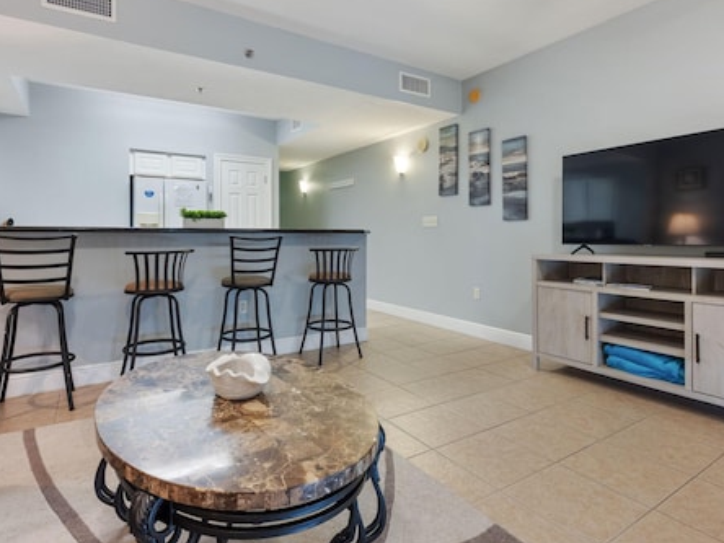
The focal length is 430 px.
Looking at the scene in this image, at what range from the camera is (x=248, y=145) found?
6291mm

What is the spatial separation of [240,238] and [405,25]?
2159 millimetres

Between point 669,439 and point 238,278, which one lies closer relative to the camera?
point 669,439

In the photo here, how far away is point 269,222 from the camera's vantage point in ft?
21.5

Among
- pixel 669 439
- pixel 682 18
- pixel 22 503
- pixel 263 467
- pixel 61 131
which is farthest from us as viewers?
pixel 61 131

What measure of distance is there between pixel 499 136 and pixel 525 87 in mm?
488

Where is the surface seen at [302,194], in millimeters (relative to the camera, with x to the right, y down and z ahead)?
(-1125, -1464, 7968)

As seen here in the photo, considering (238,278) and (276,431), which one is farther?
(238,278)

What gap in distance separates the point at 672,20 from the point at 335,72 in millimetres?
2526

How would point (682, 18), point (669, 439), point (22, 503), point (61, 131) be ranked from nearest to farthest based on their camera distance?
1. point (22, 503)
2. point (669, 439)
3. point (682, 18)
4. point (61, 131)

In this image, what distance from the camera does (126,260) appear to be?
314 cm

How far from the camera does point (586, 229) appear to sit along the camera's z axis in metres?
3.28

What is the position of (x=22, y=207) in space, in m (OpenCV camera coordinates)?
(-3.91, -0.75, 4.86)

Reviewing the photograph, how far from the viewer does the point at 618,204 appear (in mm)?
3063

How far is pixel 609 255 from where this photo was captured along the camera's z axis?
3.12 meters

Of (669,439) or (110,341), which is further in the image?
(110,341)

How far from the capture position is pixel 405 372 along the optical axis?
11.2ft

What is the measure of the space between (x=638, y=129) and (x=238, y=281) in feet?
10.6

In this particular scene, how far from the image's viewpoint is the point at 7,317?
2764 mm

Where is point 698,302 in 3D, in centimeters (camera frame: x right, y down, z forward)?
(194, 17, 250)

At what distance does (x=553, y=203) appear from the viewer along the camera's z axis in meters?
3.75

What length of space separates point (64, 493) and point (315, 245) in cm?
262

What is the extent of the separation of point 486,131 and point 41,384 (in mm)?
4253
